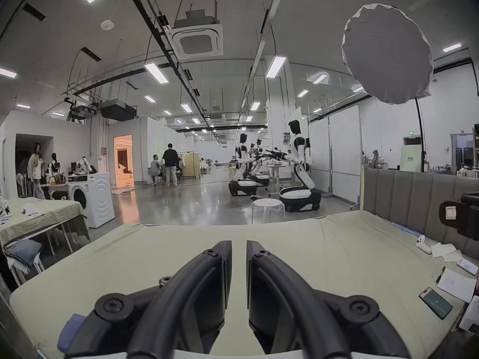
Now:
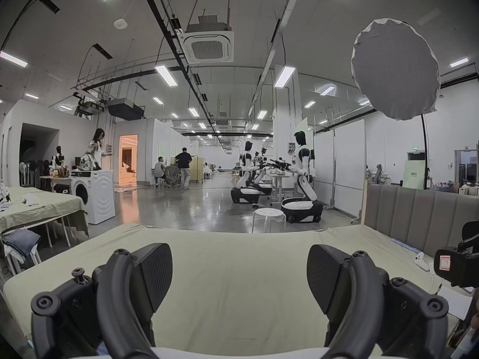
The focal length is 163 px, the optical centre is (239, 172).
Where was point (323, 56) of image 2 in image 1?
[313, 44]
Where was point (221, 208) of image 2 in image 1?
[220, 202]
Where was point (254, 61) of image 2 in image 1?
[245, 53]
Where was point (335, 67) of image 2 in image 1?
[326, 55]
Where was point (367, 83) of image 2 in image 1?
[359, 69]
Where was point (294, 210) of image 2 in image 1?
[293, 199]
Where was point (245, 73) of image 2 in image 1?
[236, 65]
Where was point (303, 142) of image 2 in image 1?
[298, 131]
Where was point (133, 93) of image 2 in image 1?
[124, 93]
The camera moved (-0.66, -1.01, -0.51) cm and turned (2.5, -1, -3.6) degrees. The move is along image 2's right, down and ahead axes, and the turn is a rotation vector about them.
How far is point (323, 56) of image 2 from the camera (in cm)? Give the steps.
In image 1: (313, 44)
Lens distortion: too large to triangulate
Depth by eye ≈ 452.9 cm
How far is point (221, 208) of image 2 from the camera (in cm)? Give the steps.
In image 1: (220, 202)
Lens distortion: small
With the camera's turn undone = (220, 202) rotated by (-2.5, 1, 3.6) degrees = (221, 208)
Shift in x = 221 - 221 = 0 px, too small to triangulate
Depth by eye ≈ 378.2 cm
